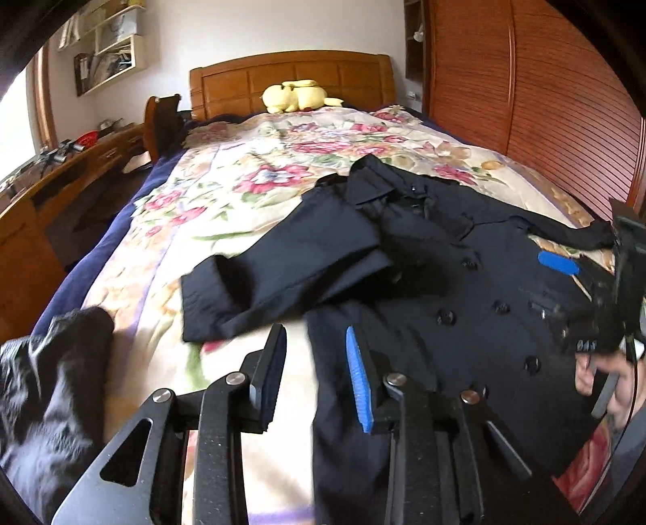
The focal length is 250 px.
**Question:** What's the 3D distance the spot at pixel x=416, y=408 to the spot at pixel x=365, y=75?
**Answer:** 194 cm

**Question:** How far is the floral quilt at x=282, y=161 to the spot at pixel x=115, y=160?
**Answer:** 112 cm

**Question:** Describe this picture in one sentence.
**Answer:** A black buttoned garment is spread out on a bed with a floral cover, with black gripper jaws in the foreground, another gripper held by a hand at the right, and a yellow plush toy near the headboard.

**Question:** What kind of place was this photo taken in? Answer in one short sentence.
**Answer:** It was taken in a bedroom with wooden furniture.

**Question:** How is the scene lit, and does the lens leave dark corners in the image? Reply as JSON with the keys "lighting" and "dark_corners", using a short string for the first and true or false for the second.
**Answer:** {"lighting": "bright daylight from a window on the left", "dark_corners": true}

